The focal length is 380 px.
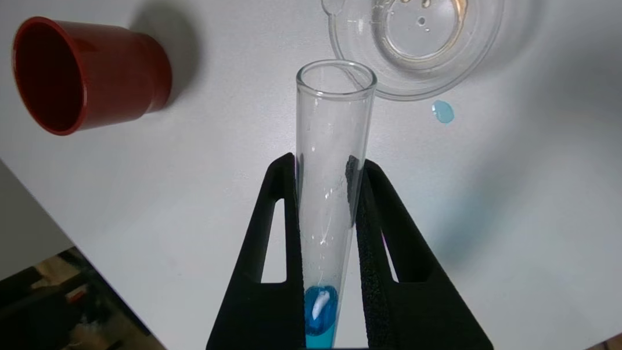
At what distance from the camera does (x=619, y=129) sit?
21.1 cm

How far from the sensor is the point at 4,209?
2.092ft

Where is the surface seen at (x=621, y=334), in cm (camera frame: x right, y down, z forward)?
(19.1, 9.8, 23.7)

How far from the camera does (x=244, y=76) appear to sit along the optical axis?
297 millimetres

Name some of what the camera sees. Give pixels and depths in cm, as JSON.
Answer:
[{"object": "table", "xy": [506, 236], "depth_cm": 24.9}]

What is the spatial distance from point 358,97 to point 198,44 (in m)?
0.249

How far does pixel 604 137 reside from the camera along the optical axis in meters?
0.215

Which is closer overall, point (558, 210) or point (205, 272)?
point (558, 210)

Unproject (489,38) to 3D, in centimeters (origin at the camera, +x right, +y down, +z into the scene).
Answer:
(10.4, -8.0, 22.3)

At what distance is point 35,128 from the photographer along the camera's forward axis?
0.434 metres

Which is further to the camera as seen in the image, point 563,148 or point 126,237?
point 126,237

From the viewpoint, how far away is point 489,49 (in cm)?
22.5

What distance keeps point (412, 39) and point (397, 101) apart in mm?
40

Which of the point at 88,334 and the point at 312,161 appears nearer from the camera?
the point at 312,161

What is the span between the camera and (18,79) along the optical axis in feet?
0.894

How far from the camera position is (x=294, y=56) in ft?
0.907

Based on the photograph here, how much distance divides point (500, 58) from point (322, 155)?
172 millimetres
